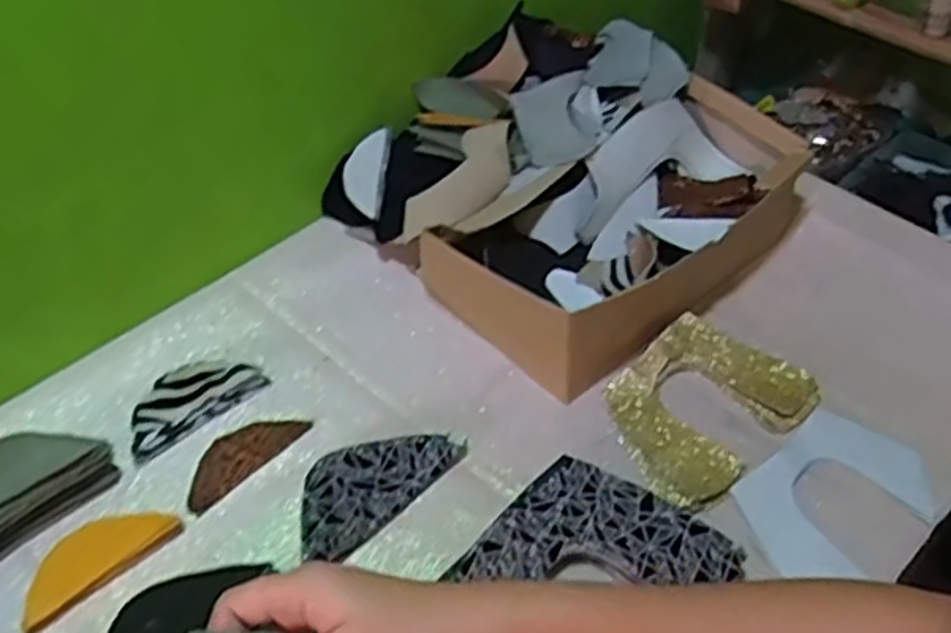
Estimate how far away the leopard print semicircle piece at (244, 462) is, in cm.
68.7
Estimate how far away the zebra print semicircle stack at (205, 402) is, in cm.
71.2
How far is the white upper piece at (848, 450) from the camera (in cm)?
67.0
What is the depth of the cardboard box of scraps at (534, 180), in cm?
85.0
